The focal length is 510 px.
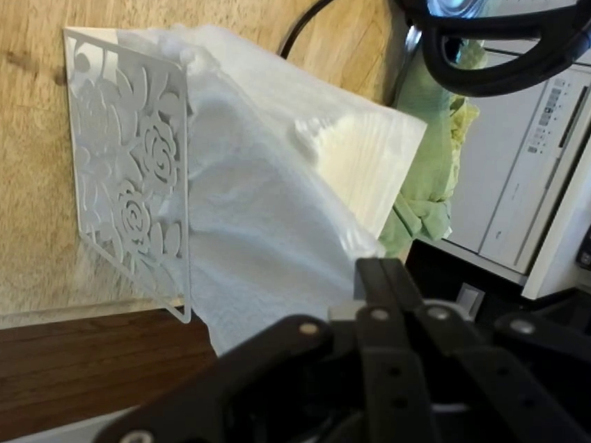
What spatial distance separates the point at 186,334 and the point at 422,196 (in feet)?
4.401

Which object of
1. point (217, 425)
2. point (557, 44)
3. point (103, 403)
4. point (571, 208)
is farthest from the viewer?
point (103, 403)

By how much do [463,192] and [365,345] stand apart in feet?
5.518

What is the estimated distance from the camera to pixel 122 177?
317 mm

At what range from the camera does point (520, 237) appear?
1.581 m

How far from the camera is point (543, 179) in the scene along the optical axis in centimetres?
154.5

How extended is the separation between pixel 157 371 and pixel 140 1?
1580 mm

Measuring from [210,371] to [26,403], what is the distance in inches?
62.56

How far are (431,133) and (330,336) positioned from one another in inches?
20.99

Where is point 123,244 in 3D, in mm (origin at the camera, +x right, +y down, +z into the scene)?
(-115, 15, 340)

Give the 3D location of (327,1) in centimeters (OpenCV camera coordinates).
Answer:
(3.0, -21.0, 48.8)

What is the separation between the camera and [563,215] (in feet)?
4.955

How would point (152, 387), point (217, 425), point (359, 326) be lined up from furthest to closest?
point (152, 387), point (359, 326), point (217, 425)

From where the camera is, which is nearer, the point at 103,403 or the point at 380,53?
the point at 380,53

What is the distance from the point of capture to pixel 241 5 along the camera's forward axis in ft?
1.402

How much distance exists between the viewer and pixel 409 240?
0.690 meters

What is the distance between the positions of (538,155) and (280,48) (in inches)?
51.69

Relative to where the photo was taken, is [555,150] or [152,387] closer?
[555,150]

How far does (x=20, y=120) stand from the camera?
1.103 feet

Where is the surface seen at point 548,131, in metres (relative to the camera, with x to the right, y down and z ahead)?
(0.753, -0.267, 1.533)

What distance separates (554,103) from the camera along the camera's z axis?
152.1 cm

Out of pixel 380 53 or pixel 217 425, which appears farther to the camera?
pixel 380 53

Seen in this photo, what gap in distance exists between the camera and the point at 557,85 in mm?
1512
